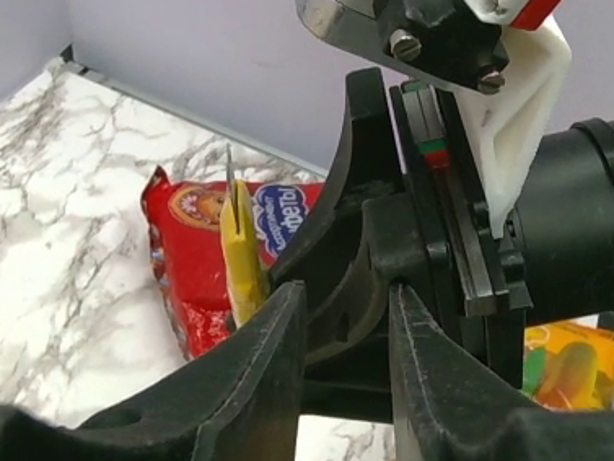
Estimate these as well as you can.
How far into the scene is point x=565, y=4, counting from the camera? 546 mm
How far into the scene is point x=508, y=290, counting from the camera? 138 mm
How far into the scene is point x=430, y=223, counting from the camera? 145 mm
